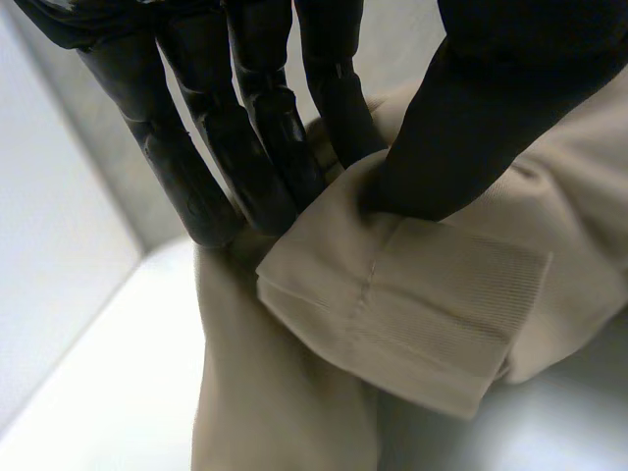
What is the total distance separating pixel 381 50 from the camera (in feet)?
1.897

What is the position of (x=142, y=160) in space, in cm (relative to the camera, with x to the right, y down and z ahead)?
(-28.1, -12.8, 62.6)

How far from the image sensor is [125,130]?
607mm

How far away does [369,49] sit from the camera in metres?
0.578

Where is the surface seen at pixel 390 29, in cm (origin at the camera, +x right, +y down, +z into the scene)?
(11.1, -31.0, 56.8)

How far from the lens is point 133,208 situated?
65.7 cm

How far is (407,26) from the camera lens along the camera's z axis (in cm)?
56.7

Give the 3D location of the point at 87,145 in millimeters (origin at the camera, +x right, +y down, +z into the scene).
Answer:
(-359, -147, 604)

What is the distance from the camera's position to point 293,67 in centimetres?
58.4

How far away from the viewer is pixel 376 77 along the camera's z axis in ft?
1.954

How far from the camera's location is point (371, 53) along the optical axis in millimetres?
580

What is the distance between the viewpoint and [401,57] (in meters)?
0.583
